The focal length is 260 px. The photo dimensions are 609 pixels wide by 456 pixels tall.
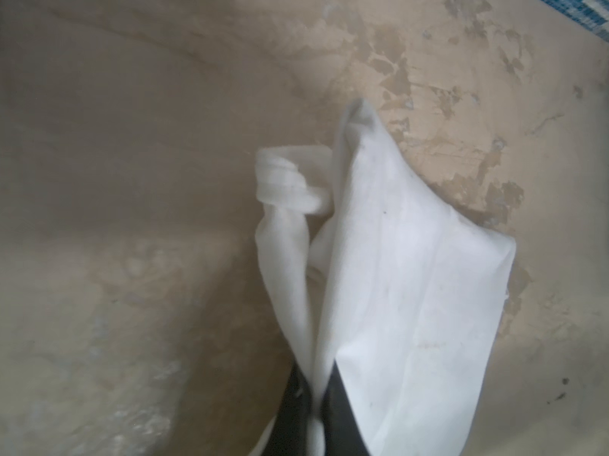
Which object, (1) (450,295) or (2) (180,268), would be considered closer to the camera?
(2) (180,268)

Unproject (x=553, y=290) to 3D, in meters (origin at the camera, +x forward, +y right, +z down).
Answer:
(0.292, 0.293, 0.069)

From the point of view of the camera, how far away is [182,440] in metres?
0.15

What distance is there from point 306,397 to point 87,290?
117mm

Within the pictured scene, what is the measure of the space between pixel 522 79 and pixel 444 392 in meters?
0.29

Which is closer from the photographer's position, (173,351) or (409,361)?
(173,351)

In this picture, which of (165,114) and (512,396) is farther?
(512,396)

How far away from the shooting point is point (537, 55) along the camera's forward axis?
9.88 inches

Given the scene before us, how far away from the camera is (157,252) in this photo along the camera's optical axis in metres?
0.14

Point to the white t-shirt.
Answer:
(404,276)

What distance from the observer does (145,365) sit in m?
0.14

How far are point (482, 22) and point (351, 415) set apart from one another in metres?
0.30

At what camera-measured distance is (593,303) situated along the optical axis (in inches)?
13.15

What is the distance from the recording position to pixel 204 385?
0.15 m

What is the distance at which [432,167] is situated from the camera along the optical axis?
0.20 metres

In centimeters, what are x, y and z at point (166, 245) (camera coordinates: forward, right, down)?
(13.7, -7.2, 0.8)

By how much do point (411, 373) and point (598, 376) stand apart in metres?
0.38

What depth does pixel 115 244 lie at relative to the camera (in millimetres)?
128
